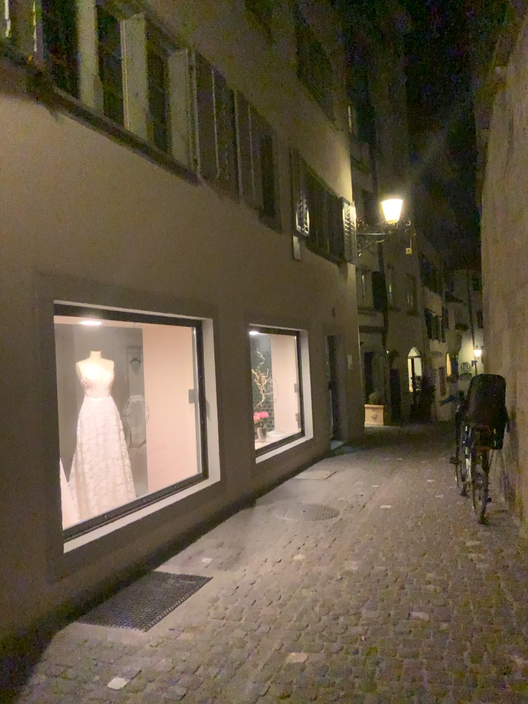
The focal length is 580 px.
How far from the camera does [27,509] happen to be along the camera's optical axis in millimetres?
3572

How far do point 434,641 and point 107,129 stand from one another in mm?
4178

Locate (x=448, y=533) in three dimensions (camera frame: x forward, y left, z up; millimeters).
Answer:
(4867, -1543, -1574)

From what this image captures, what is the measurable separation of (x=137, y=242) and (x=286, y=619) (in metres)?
3.12

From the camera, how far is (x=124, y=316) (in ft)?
15.6

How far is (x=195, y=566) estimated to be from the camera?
14.5 feet

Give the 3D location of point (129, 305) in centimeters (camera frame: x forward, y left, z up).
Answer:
(474, 108, 32)

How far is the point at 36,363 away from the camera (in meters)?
3.68

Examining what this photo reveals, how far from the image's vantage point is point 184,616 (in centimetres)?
362

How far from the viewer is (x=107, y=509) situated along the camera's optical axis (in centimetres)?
462

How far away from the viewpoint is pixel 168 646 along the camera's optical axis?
10.7 ft

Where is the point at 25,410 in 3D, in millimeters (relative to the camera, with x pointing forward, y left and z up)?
(3596, 1464, -402)

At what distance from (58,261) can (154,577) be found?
2375 mm

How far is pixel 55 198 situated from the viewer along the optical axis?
3.97m

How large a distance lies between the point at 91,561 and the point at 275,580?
1.30 m

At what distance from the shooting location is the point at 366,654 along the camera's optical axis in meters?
3.01

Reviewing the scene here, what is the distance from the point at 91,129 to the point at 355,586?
3776mm

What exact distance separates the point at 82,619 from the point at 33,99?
3.35 metres
